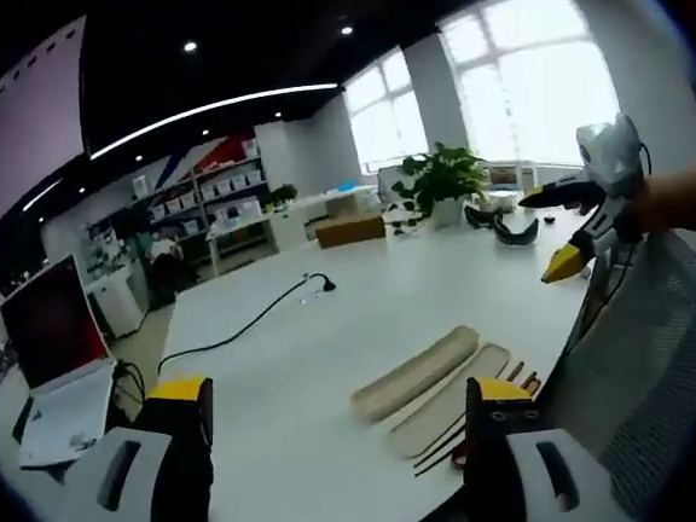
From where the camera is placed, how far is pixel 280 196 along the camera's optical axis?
10.684 feet

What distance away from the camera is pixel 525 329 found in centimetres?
38.5

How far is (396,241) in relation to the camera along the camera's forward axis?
3.354ft

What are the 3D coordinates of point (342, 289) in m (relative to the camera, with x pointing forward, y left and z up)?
(0.734, 0.016, -0.082)

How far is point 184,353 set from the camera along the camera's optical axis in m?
0.548

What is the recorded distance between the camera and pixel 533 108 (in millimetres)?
1573

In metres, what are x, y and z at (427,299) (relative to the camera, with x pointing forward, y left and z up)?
(0.579, -0.186, -0.089)

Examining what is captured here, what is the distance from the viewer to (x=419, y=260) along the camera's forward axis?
31.29 inches

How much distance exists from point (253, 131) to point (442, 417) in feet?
18.815

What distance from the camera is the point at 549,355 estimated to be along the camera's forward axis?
1.002 ft

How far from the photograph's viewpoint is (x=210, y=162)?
449.8cm

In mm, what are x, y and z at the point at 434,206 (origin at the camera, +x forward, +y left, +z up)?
(1040, -371, 237)

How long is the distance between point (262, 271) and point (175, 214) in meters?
4.527

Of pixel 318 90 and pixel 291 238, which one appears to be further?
pixel 318 90

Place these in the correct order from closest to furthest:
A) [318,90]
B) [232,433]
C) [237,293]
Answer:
1. [232,433]
2. [237,293]
3. [318,90]

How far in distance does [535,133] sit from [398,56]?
2.200 m

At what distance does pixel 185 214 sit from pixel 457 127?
487.1cm

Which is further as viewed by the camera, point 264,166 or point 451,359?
point 264,166

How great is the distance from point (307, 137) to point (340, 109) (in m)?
1.228

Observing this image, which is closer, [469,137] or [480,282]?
[480,282]

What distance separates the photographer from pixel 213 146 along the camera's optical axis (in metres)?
4.449

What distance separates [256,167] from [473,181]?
4816 mm

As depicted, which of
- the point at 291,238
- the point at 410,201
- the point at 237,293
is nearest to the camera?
the point at 237,293
